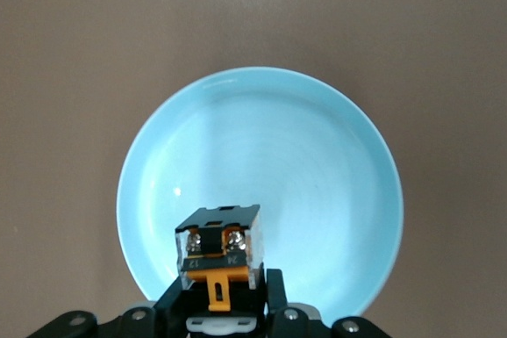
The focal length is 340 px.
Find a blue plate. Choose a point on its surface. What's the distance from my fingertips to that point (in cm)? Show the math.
Where the fingertips would meet: pixel (229, 299), depth: about 16.4 cm
Blue plate: pixel (268, 136), depth: about 23.5 cm
Ahead = object depth - fingertip depth = 23.5 - 16.4 = 7.1 cm
Right of the fingertips: about 2.3 cm
Down from the fingertips: about -8.6 cm
Total distance = sqrt(ahead^2 + right^2 + down^2) = sqrt(7.1^2 + 2.3^2 + (-8.6)^2) = 11.4 cm
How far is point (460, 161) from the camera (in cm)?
23.7
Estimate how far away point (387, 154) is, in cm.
21.8
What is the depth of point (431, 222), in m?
0.237
